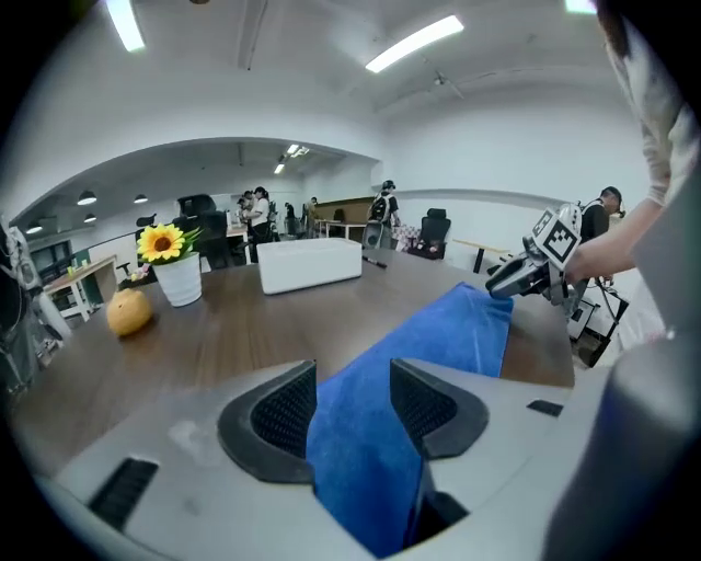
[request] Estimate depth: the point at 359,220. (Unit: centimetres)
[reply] 400.6
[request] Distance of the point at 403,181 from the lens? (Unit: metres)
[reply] 2.807
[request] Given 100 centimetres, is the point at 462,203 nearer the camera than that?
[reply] Nope.
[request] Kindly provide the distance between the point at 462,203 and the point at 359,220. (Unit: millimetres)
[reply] 2425
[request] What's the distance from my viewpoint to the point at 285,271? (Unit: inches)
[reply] 13.3
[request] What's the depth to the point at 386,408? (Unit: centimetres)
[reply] 12.8
